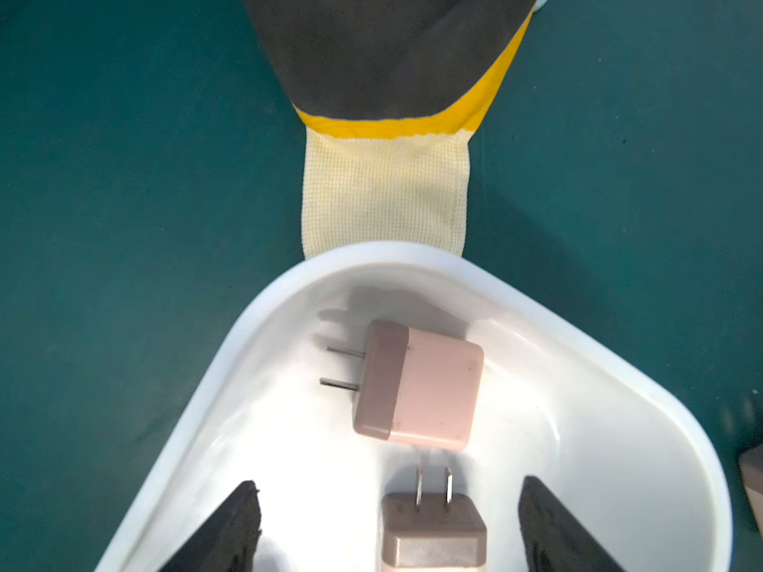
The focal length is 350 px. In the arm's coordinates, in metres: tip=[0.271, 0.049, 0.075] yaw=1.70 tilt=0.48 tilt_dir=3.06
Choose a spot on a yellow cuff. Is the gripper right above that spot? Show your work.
Yellow cuff: at (385, 190)
Where the gripper would land: (380, 424)
Error right in the image ≈ 0.004 m
Error up in the image ≈ 0.085 m
Image right, in the arm's axes = (cos(yaw), sin(yaw)) = (cos(1.70), sin(1.70)) = (-0.129, 0.992)
Image up, in the arm's axes = (-sin(yaw), cos(yaw)) = (-0.992, -0.129)
Move = error right * image right + error up * image up = 0.004 * (-0.129, 0.992) + 0.085 * (-0.992, -0.129) = (-0.085, -0.007) m
Target = tip + move = (0.271, 0.049) + (-0.085, -0.007) = (0.186, 0.042) m
Length of the move = sqrt((-0.085)^2 + (-0.007)^2) = 0.085 m
Lined up (within 0.02 m)? 0.085 >= 0.02, so no
